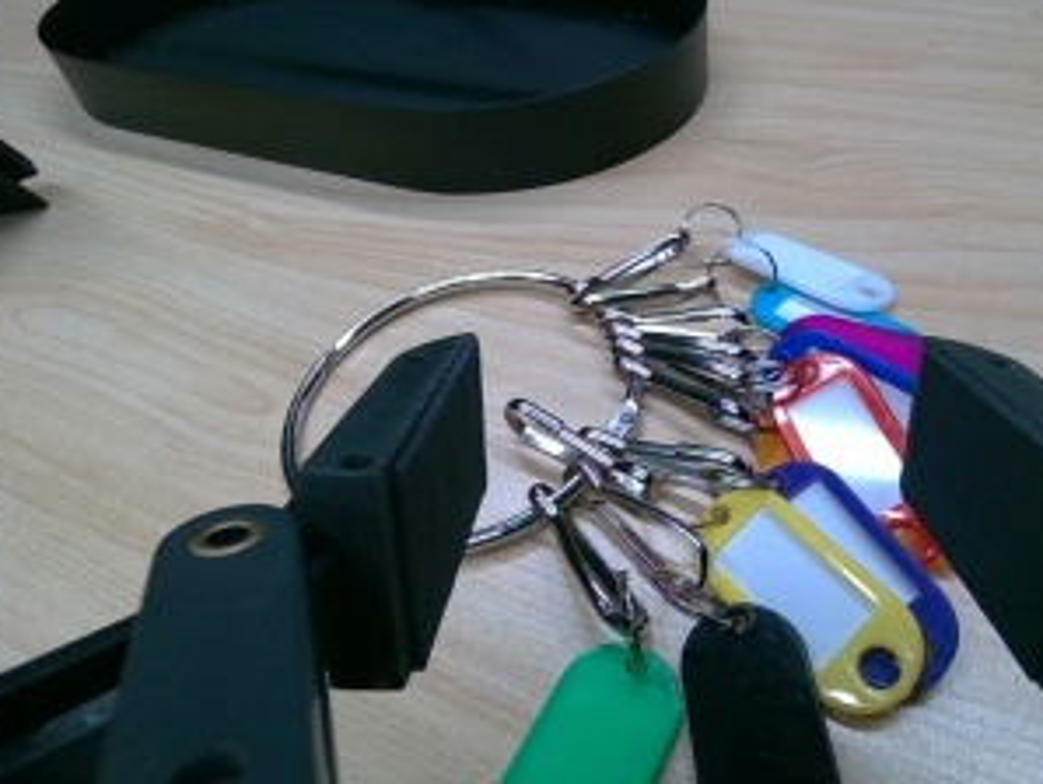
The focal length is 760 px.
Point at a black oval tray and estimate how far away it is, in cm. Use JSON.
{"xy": [481, 68], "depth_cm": 31.3}
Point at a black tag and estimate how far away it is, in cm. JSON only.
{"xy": [761, 733], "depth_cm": 11.9}
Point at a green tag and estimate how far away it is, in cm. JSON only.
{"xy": [603, 729], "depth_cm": 12.2}
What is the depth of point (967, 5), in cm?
32.7
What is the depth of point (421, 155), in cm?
24.1
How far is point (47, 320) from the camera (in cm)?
21.8
